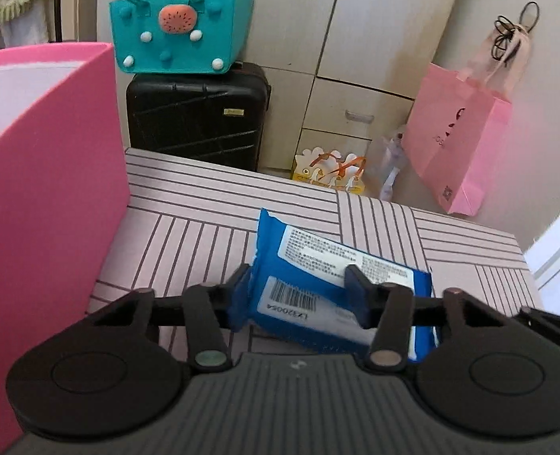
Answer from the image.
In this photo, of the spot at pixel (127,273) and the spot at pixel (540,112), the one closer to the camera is the spot at pixel (127,273).
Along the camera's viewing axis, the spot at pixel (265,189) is 0.227 m out.
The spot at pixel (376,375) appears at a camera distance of 0.053 m.
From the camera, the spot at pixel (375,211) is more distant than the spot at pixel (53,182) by 0.143 m.
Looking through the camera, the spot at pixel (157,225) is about 0.186 m away.
